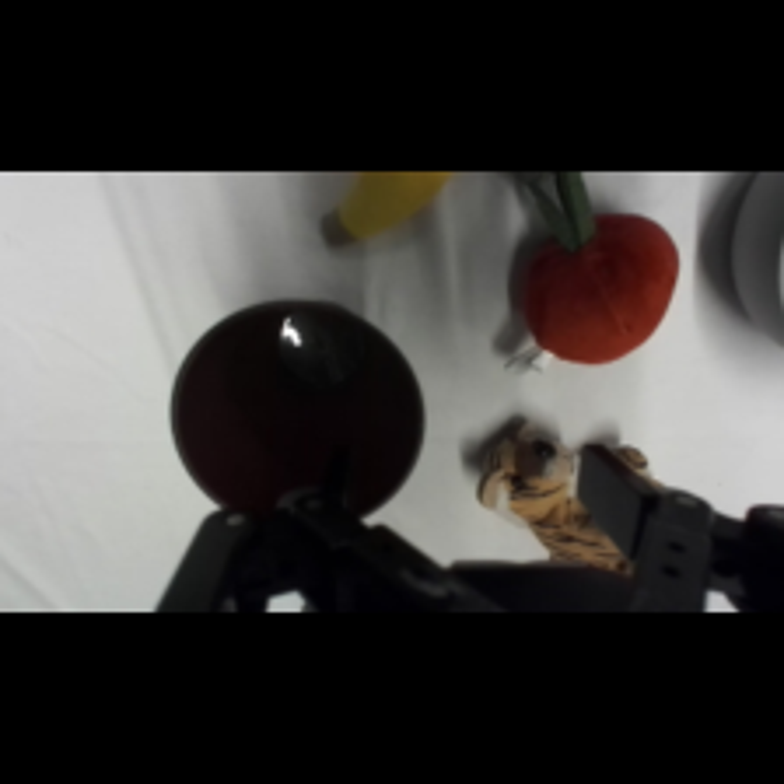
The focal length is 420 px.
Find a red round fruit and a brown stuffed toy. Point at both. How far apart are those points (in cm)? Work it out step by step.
Red round fruit: at (600, 302), depth ≈ 21.2 cm
Brown stuffed toy: at (533, 470), depth ≈ 26.5 cm
Offset across the image ≈ 9.5 cm
Depth offset = 26.5 - 21.2 = 5.3 cm
Total distance = √(offset across the image² + depth offset²) = √(9.5² + 5.3²) = 10.9 cm
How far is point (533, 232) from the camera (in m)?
0.258
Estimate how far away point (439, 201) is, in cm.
24.8
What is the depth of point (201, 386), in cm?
16.6
